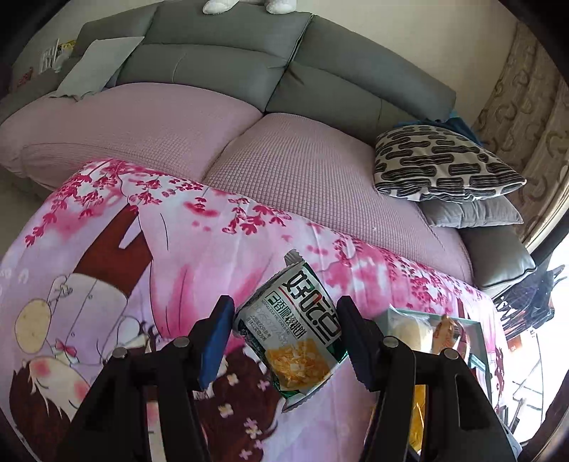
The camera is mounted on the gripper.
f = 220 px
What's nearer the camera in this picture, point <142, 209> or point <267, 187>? Point <142, 209>.
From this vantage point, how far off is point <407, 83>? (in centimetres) 62.2cm.
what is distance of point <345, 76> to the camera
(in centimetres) 64.8cm.
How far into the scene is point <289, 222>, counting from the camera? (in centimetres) 31.0cm.
